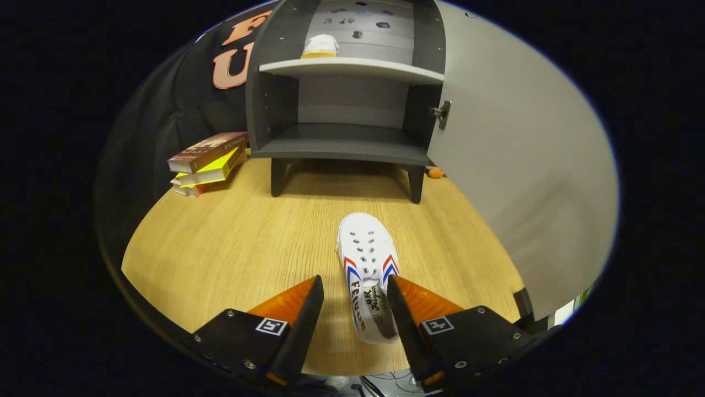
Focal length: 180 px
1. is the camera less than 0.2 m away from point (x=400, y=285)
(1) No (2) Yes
2
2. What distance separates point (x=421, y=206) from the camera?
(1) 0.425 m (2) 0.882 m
1
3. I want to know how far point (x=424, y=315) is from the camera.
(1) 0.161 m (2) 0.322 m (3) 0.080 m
3
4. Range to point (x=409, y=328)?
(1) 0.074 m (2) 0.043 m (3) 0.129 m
1
